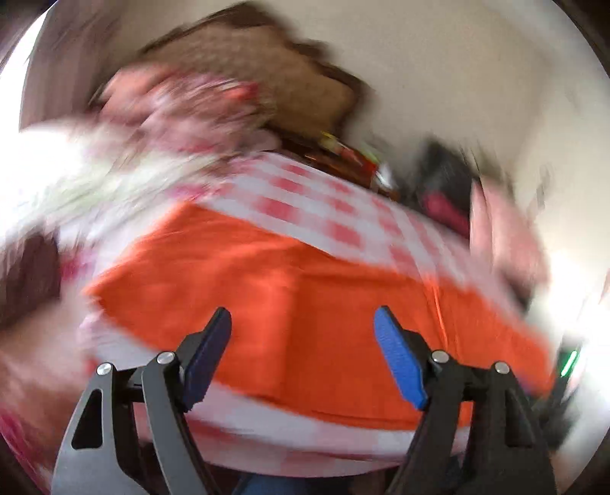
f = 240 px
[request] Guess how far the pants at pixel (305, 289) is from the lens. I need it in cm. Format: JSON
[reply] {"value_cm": 23.1}
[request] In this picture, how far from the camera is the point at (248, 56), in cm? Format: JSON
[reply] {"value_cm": 119.1}
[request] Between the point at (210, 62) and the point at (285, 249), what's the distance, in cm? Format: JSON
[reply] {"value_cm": 184.2}
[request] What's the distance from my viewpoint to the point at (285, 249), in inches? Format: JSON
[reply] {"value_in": 10.3}
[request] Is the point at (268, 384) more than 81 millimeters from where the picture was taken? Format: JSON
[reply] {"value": true}
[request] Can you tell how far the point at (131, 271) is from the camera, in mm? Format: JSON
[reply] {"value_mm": 169}
